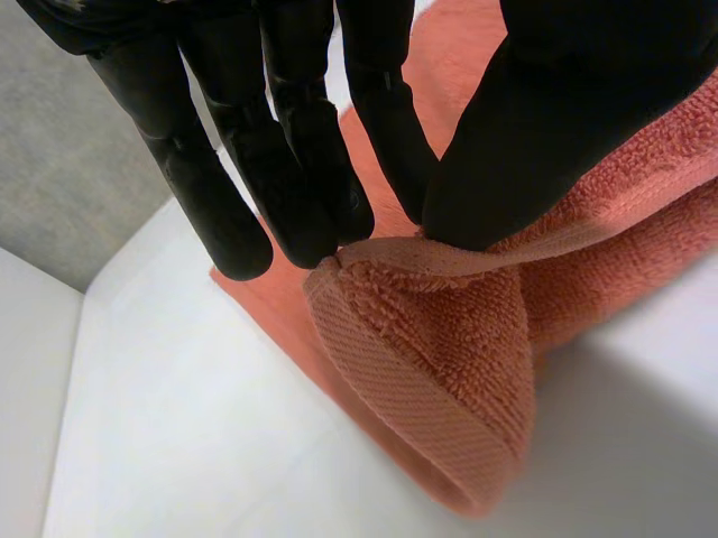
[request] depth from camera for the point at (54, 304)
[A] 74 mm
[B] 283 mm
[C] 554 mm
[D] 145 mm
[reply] [C]
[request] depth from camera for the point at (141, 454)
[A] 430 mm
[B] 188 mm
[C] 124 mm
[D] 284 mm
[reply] [D]
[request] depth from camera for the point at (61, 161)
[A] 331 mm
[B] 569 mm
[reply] [B]
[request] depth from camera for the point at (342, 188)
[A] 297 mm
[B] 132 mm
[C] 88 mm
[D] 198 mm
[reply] [B]
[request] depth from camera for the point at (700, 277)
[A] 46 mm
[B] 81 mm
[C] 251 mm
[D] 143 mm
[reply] [D]
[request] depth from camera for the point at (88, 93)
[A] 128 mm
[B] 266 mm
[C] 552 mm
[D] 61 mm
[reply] [C]
